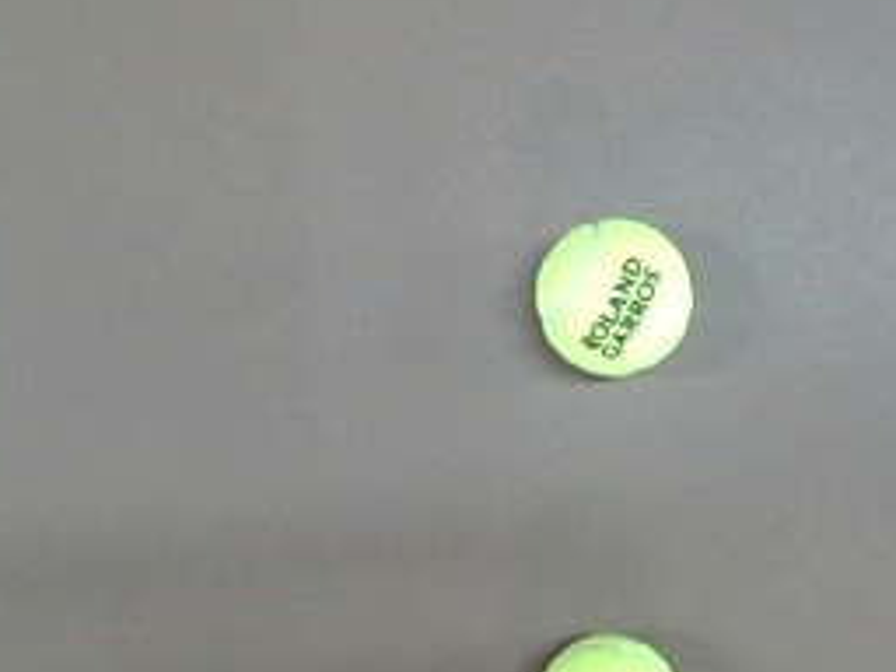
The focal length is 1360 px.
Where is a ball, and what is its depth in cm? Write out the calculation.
Pixel: (614, 292)
Edge pixels: (614, 218), (614, 376)
Span in pixels = 376 - 218 = 158 px
True span ≈ 6.7 cm
Distance = focal length * true span / span in pixels = 1360 * 6.7 / 158 = 57.7 cm
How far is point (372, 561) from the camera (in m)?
0.64
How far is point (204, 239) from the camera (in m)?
0.63
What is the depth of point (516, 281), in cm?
63.0
